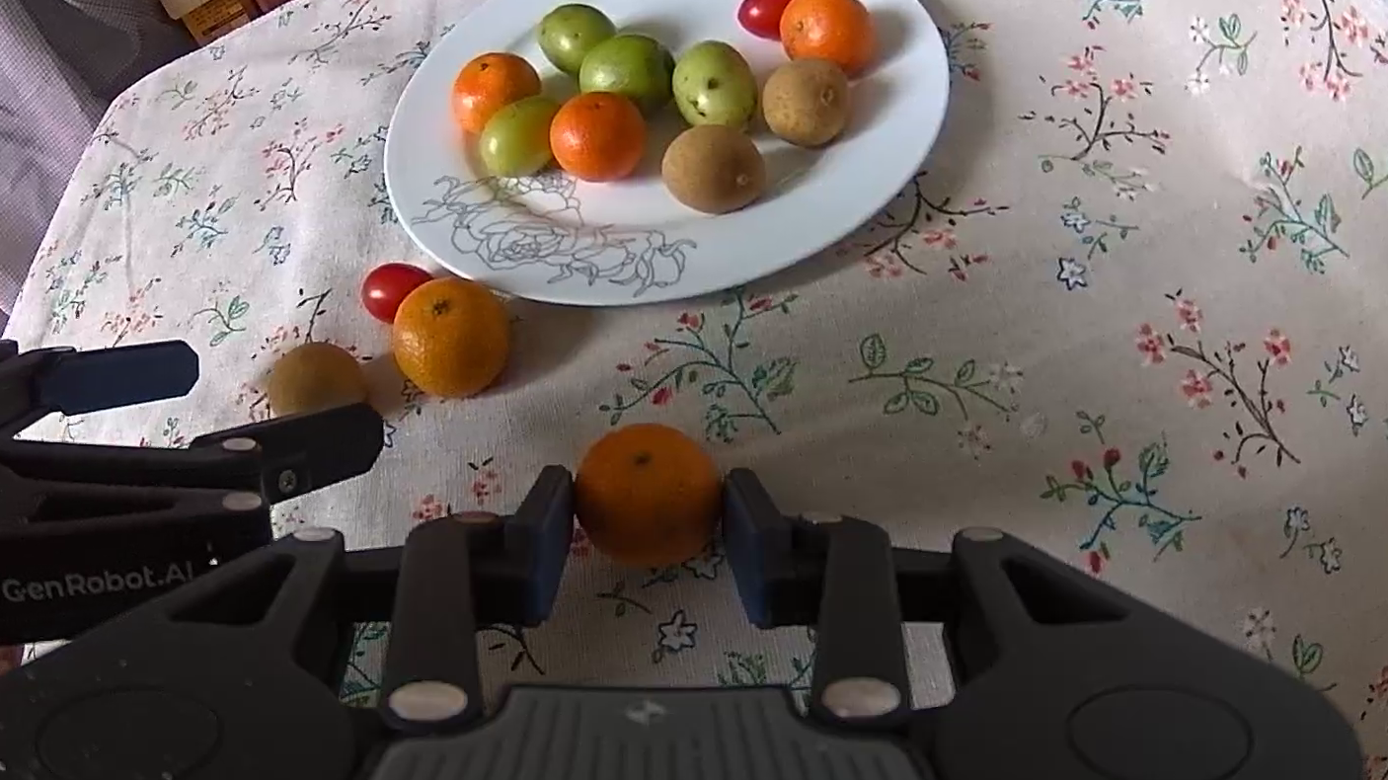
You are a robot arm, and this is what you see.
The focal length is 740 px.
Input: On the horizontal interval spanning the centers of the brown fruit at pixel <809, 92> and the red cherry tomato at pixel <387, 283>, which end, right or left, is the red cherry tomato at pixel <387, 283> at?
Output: Left.
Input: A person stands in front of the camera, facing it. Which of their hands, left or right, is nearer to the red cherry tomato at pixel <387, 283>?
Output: Right.
